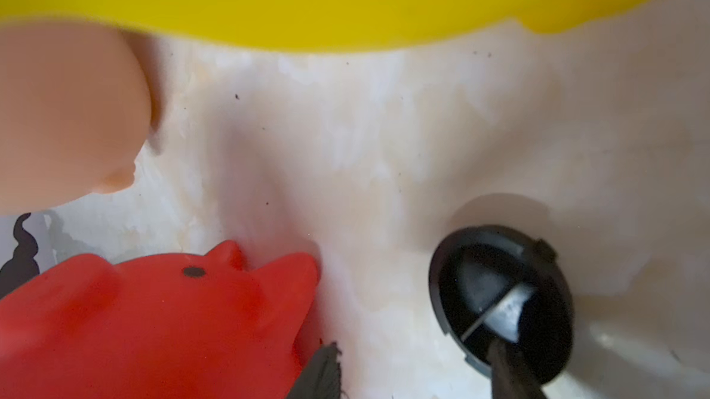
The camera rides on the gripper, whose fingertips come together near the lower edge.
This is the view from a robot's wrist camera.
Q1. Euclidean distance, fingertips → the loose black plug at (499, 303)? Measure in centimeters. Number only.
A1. 2.5

